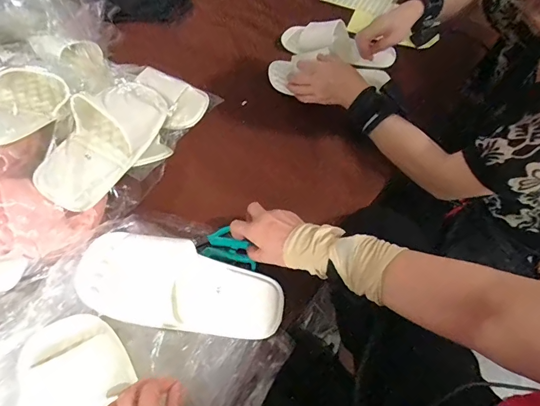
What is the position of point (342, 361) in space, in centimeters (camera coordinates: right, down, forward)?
(13.5, 29.7, 71.4)

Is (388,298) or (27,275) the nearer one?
(388,298)

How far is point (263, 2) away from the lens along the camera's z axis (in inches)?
38.62

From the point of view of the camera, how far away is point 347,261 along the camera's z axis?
43.3cm

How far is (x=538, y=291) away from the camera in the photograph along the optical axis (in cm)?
34.1

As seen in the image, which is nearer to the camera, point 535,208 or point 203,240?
point 203,240

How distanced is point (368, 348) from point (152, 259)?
422 millimetres

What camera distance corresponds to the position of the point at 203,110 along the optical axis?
71.9 centimetres

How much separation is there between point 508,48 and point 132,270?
84.8 centimetres

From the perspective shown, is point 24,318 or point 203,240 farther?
point 203,240

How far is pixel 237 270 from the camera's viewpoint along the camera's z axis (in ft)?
1.743

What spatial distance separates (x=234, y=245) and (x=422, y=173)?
0.340 meters

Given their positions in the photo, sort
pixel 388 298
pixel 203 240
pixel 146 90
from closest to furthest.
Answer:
pixel 388 298, pixel 203 240, pixel 146 90

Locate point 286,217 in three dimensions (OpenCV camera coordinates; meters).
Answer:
(0.022, 0.020, 0.522)

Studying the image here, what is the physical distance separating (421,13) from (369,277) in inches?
23.08

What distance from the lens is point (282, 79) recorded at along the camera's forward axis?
30.26 inches

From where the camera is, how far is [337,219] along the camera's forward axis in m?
0.656

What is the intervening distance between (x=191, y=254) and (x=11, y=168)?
0.822ft

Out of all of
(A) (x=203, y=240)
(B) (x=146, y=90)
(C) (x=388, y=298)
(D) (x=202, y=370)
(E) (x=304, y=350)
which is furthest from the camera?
(E) (x=304, y=350)

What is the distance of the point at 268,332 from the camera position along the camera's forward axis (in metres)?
0.512

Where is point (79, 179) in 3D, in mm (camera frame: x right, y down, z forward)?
(-263, -32, 527)

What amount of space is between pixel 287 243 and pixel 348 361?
35.0 centimetres

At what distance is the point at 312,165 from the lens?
697mm
